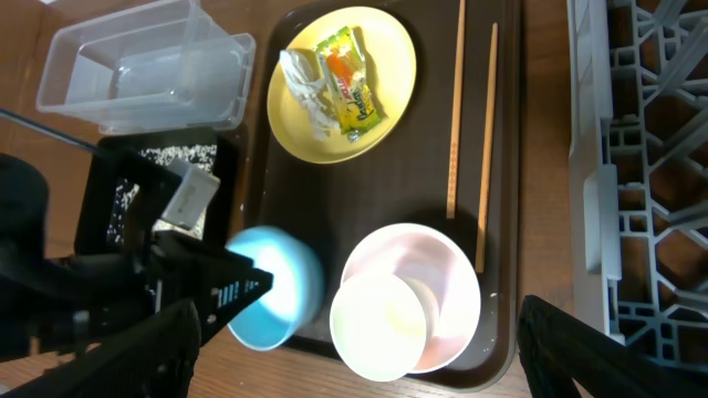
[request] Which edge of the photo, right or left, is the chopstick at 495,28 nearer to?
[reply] Right
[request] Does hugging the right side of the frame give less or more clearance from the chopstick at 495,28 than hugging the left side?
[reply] Less
